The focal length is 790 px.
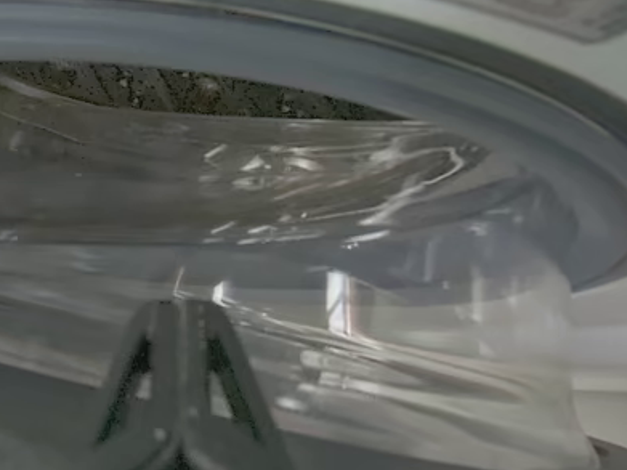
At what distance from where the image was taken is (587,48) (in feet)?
0.569

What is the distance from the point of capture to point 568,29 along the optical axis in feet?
0.548

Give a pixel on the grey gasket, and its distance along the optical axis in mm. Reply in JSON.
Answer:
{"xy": [173, 21], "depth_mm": 172}

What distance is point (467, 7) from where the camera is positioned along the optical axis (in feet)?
0.532

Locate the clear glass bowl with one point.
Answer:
(173, 209)

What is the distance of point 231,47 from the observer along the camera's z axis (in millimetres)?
179
